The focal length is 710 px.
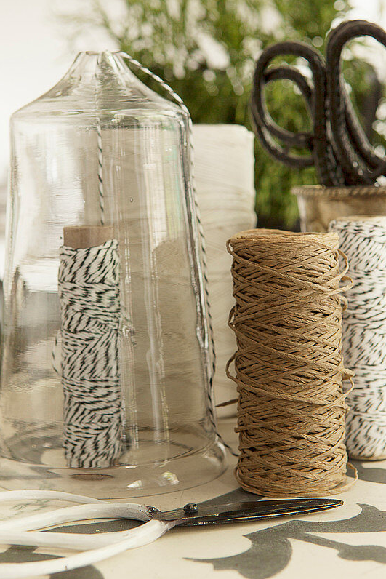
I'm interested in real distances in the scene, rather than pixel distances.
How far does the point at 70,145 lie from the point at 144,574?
237 millimetres

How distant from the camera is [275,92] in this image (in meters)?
0.68

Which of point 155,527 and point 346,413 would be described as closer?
point 155,527

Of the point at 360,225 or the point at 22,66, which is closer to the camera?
the point at 360,225

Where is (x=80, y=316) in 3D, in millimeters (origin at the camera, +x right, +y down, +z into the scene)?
(-64, 15, 409)

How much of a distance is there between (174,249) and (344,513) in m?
0.18

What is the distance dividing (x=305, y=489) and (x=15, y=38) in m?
1.21

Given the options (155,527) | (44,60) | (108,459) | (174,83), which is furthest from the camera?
(44,60)

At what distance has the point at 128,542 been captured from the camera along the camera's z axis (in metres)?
0.34

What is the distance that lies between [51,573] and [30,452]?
4.6 inches

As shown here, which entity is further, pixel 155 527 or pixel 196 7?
pixel 196 7

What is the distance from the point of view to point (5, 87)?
137 cm

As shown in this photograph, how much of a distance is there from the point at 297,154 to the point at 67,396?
437 millimetres

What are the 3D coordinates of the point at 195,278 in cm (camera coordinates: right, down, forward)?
(0, -1, 45)

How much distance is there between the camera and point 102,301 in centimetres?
41

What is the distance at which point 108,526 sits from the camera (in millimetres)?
369

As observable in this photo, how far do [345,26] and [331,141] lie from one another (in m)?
0.08

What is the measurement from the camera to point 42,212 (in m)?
0.42

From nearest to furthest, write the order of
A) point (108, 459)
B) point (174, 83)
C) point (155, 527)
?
point (155, 527) → point (108, 459) → point (174, 83)

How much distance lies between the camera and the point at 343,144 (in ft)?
1.53

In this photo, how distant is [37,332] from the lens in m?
0.43

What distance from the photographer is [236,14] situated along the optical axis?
0.72 m

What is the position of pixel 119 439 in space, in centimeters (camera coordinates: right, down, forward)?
(-4, 9, 41)
